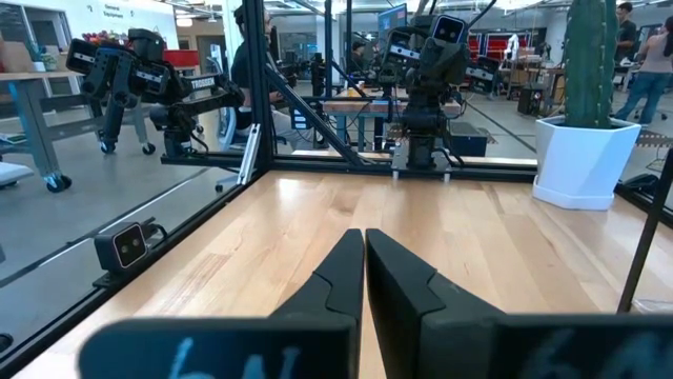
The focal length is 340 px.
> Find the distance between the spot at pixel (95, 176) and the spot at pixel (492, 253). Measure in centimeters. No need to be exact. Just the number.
404
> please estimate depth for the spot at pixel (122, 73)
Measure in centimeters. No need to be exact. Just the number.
65
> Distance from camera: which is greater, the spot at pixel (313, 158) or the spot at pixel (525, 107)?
spot at pixel (525, 107)
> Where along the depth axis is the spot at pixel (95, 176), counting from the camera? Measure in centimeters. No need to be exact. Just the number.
348
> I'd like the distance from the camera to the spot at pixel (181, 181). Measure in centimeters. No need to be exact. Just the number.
323
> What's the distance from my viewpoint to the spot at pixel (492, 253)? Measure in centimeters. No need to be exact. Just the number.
45
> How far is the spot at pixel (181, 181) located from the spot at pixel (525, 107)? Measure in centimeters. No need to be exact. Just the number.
467
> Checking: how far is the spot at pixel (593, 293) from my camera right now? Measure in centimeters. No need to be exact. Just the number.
37
